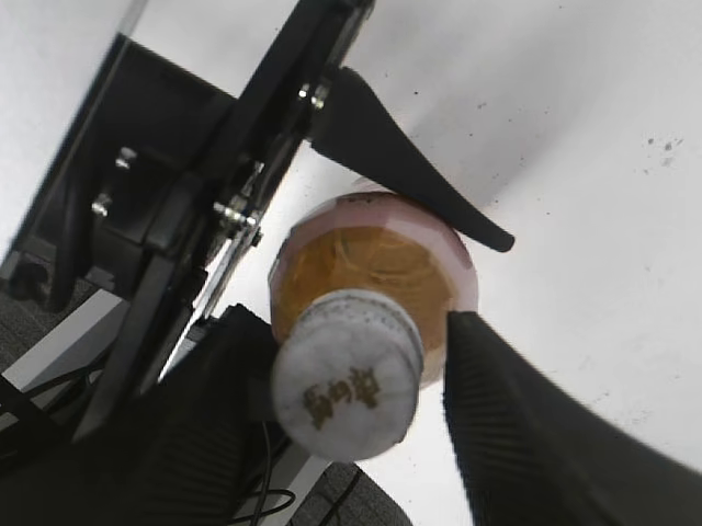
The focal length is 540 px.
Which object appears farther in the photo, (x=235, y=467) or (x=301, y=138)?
(x=301, y=138)

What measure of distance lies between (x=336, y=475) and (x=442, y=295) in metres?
1.12

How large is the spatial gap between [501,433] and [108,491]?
2.19 inches

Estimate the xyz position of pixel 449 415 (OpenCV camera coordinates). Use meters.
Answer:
(0.020, 0.037, 0.115)

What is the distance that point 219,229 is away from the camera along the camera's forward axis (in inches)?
5.76

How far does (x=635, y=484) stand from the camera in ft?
0.20

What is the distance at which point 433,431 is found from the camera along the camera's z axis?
33.2cm

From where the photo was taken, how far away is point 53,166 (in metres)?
0.08

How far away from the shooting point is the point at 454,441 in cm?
11.2

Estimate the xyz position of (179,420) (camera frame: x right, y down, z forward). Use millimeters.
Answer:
(-25, 26, 78)

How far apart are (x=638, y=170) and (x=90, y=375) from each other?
0.66 m

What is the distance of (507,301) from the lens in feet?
1.02

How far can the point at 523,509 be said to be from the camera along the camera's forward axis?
75 millimetres

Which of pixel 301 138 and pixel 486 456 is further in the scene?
pixel 301 138

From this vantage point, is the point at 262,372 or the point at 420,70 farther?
the point at 420,70

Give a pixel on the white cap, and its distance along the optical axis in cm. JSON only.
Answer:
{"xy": [346, 382], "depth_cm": 9.8}

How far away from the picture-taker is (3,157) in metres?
0.07

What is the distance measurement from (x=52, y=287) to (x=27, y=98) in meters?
0.08
